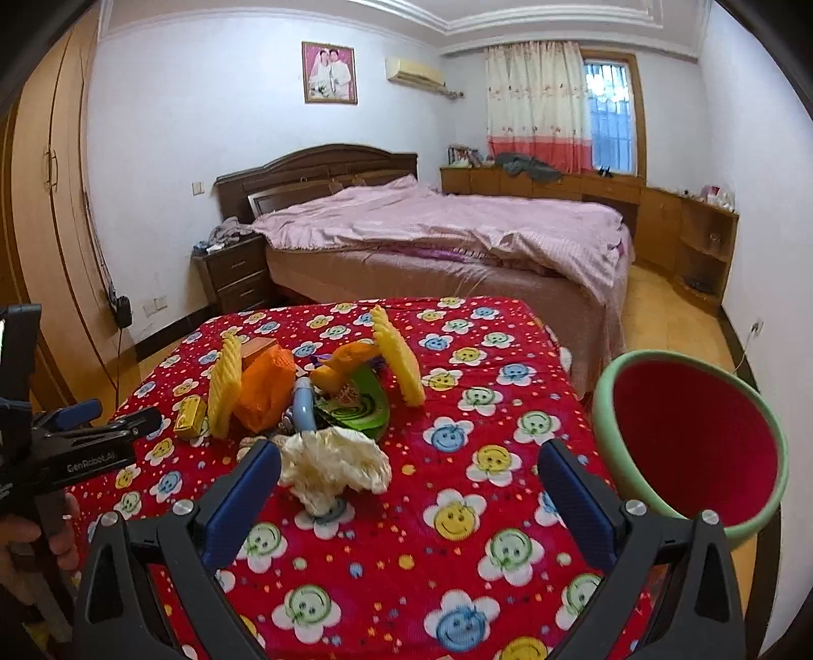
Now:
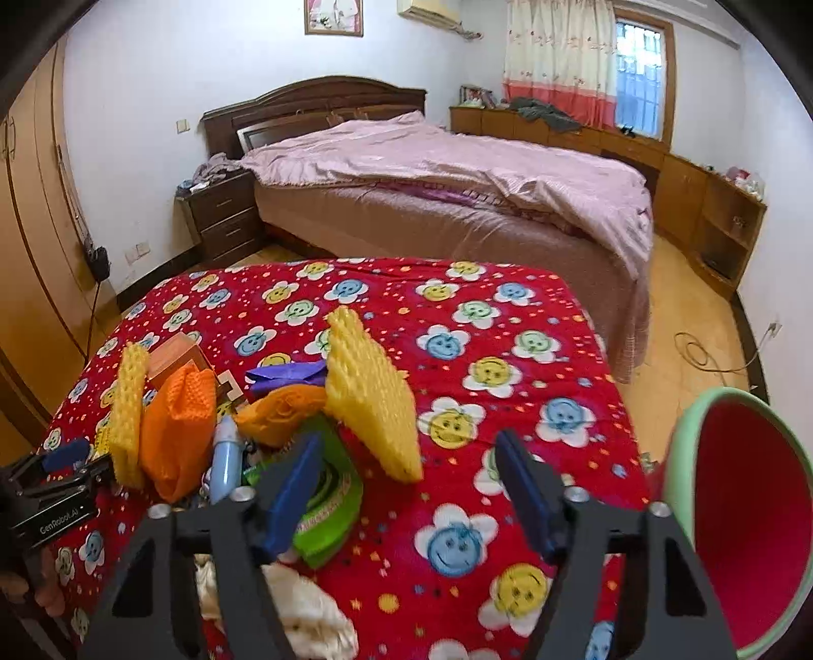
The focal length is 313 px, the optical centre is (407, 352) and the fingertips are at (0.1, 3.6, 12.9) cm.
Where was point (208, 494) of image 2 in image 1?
[289, 422]
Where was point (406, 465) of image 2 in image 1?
[418, 392]
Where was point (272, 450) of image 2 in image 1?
[330, 396]
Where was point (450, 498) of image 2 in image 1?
[444, 413]
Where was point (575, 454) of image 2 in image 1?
[522, 389]
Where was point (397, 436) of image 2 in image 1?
[414, 376]
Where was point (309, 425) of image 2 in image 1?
[361, 370]
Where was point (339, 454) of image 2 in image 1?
[376, 387]
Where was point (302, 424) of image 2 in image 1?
[356, 369]
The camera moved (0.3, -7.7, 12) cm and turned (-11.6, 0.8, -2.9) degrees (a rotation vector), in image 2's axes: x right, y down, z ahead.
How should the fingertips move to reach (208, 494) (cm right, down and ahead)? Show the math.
In image 1: (289, 422)
Lens distortion: too large to triangulate
Depth by eye ≈ 14.1 cm
Right of the camera ≈ -11.6 cm
Down from the camera ≈ 8.3 cm
From the fingertips = (right, down, depth) − fingertips = (-11.6, 8.3, 14.1) − (0.1, 3.6, 12.9) = (-11.7, 4.7, 1.2) cm
Between the fingers? no
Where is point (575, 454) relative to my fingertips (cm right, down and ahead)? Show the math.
In image 1: (522, 389)
Lens distortion: too large to triangulate
Depth by eye ≈ 15.9 cm
Right of the camera ≈ 9.9 cm
Down from the camera ≈ 6.0 cm
From the fingertips = (right, down, depth) − fingertips = (9.9, 6.0, 15.9) − (0.1, 3.6, 12.9) = (9.8, 2.4, 3.0) cm
Between the fingers? no
